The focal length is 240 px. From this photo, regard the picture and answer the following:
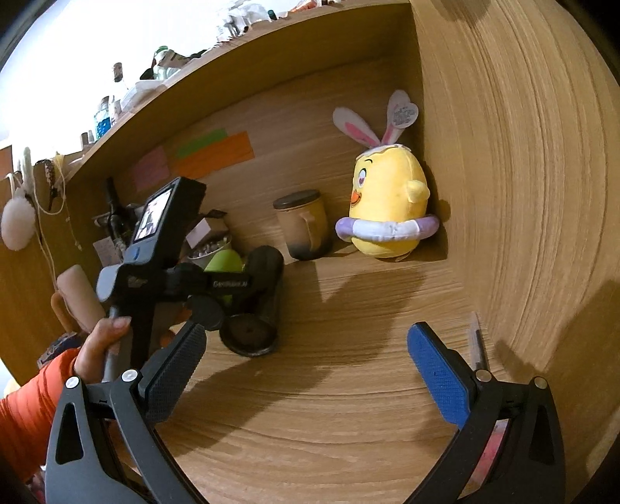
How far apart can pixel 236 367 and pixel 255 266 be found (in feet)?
0.518

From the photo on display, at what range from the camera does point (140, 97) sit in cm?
22.1

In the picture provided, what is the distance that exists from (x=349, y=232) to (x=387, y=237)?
5.8 centimetres

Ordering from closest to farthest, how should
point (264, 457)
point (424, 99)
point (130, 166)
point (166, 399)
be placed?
1. point (166, 399)
2. point (264, 457)
3. point (424, 99)
4. point (130, 166)

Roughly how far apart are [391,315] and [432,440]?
6.24 inches

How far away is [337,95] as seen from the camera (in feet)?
1.240

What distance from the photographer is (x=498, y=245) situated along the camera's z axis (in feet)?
0.508

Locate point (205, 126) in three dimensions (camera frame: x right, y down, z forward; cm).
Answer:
(-22.5, -29.5, 44.9)

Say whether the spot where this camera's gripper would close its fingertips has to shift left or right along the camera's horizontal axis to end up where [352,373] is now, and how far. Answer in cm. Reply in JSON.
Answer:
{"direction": "right", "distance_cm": 4.3}

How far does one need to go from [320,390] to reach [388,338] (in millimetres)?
89

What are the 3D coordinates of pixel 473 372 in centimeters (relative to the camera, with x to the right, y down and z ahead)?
(6.2, 4.2, 6.5)

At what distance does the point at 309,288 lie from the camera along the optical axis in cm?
36.3

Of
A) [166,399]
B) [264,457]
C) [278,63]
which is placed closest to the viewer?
[166,399]

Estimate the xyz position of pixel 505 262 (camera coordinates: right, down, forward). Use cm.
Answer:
(16.4, 0.4, 14.5)

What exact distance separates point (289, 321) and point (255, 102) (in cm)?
42.2

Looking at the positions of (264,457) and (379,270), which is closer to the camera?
(264,457)

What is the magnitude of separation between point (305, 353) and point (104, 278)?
0.204 m

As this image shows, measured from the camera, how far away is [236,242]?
567 millimetres

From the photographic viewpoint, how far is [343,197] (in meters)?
0.473

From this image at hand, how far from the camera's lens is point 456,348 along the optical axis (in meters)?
0.184

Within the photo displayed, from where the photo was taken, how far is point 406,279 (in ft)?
1.028

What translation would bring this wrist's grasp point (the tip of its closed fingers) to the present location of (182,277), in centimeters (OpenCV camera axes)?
(-9.0, -2.2, 2.7)

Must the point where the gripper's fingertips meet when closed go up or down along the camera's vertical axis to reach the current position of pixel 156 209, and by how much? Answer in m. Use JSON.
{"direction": "up", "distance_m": 0.078}

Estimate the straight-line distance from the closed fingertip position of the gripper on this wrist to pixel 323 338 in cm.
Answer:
14.0

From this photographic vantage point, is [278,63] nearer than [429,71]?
No

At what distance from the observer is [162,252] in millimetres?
153

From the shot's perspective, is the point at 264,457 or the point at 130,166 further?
the point at 130,166
